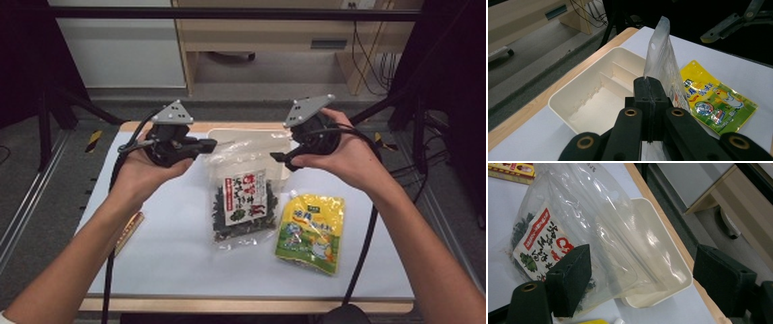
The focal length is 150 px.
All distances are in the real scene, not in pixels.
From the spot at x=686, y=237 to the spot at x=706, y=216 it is 1.6 feet.
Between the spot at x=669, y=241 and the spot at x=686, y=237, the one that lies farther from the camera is the spot at x=686, y=237.
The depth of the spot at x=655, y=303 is 0.9 feet.
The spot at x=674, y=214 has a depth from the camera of 4.9 feet.
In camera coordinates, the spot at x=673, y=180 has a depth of 5.0 feet.
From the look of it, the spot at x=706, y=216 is 5.4 feet from the camera.
